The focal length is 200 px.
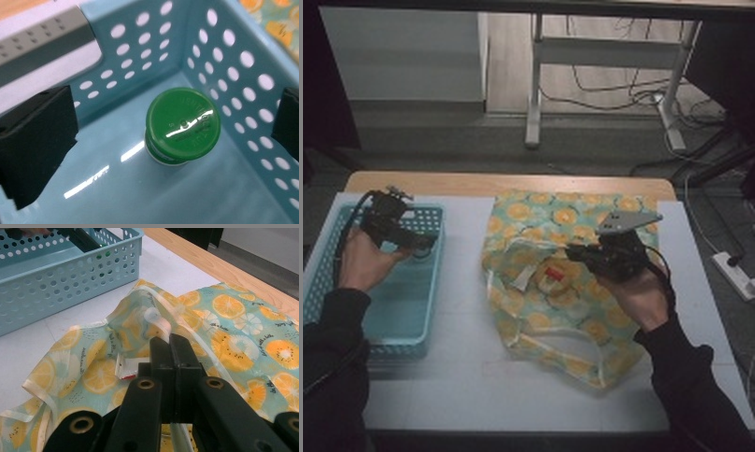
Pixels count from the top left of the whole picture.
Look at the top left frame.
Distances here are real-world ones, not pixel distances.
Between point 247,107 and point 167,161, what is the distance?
5.9 cm

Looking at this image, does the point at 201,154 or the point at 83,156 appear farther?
the point at 83,156

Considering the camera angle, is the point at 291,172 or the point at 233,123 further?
the point at 233,123

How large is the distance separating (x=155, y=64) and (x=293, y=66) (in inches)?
3.65

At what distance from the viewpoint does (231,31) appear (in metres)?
0.10

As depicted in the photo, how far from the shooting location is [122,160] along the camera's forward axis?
0.505 ft

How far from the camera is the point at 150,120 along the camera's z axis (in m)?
0.11

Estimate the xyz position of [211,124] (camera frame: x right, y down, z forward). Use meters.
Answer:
(0.032, 0.007, 0.104)

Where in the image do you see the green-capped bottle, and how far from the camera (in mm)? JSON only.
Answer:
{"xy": [181, 126], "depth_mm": 105}

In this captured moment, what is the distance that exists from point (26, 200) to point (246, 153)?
0.14 metres

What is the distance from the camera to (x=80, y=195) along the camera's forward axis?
0.484ft

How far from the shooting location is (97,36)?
10.4cm

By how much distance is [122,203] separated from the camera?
5.72 inches

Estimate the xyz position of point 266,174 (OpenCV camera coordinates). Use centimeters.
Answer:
(8.3, 4.4, 13.8)

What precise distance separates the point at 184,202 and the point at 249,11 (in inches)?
7.13

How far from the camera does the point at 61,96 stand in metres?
0.08

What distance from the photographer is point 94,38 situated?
4.10 inches

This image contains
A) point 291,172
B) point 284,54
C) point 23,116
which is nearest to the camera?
point 23,116
